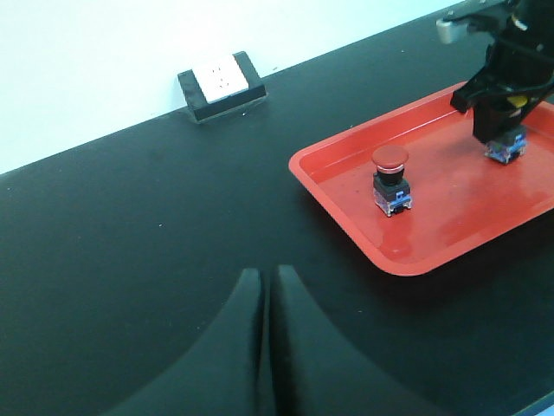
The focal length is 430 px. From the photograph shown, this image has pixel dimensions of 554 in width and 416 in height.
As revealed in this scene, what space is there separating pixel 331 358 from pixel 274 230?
0.451 m

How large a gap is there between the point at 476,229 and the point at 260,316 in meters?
0.423

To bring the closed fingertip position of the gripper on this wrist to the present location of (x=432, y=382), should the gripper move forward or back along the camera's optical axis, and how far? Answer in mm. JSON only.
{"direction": "forward", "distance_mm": 223}

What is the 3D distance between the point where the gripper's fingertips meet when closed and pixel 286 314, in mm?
31

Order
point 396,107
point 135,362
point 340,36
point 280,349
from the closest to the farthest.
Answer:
point 280,349 < point 135,362 < point 396,107 < point 340,36

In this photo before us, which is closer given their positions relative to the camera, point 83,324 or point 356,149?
point 83,324

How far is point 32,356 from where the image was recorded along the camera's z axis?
0.453 metres

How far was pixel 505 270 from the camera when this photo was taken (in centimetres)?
40.7

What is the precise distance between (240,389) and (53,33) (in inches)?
32.09

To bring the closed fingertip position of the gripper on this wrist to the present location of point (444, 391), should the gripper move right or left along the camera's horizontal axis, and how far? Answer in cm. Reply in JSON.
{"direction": "right", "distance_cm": 13.7}

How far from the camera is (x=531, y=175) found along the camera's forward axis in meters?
0.495

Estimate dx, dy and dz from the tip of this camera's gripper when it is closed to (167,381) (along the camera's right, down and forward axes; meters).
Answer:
(-0.016, -0.001, -0.055)

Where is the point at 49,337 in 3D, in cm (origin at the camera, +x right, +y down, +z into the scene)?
(-23.8, 16.1, 46.9)

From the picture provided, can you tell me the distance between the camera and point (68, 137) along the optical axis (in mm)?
830

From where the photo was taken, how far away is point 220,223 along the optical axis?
558 millimetres

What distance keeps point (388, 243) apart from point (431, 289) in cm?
7.0

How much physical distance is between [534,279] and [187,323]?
33.5 centimetres

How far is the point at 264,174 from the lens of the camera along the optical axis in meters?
0.623

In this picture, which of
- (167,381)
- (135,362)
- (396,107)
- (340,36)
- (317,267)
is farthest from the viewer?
(340,36)

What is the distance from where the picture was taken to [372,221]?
19.43 inches

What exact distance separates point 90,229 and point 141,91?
1.087 ft

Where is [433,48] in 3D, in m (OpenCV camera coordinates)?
(0.318, -0.272, 0.831)

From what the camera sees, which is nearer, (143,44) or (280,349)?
(280,349)

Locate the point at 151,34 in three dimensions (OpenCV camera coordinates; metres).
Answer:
(-0.213, -0.285, 0.790)

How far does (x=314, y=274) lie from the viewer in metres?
0.455

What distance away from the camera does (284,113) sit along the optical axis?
76.0 centimetres

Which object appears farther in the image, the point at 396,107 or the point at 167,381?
the point at 396,107
